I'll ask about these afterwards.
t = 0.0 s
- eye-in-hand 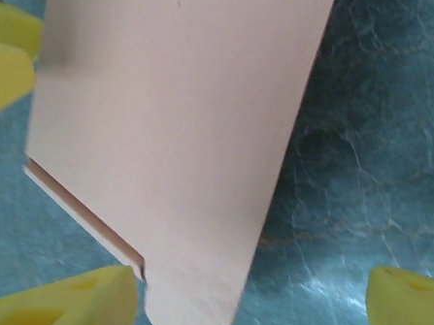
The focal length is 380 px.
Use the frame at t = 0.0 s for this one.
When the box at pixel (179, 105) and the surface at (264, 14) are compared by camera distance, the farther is the box at pixel (179, 105).
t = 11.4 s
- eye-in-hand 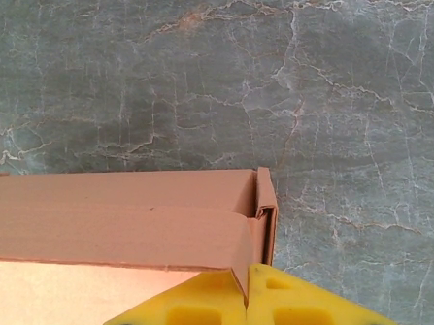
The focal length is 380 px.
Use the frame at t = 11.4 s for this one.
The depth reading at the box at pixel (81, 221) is 0.103m.
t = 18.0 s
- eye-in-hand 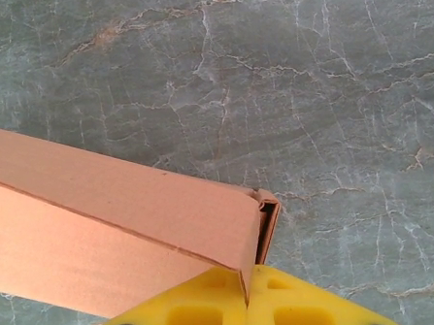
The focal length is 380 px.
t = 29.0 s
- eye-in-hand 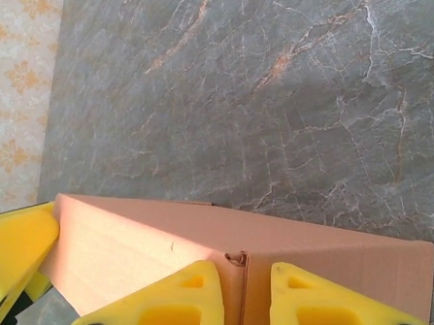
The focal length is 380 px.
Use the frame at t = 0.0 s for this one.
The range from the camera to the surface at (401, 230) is 0.121m.
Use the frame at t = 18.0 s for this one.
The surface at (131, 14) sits 0.231m from the camera.
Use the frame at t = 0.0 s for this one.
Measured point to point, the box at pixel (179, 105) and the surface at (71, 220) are 0.166m apart.
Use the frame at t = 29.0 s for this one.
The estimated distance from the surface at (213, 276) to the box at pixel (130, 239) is 0.055m.
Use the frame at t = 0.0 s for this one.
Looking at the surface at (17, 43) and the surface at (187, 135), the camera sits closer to the surface at (187, 135).
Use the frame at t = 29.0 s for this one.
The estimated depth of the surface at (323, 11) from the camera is 0.203m.
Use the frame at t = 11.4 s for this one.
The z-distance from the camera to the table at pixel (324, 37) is 0.203m.
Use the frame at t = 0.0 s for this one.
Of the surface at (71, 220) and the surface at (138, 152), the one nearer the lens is the surface at (138, 152).
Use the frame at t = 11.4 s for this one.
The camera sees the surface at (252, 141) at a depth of 0.216m.
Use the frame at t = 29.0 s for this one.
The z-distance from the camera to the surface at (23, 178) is 0.720m.
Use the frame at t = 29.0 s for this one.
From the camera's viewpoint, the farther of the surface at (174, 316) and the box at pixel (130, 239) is the box at pixel (130, 239).
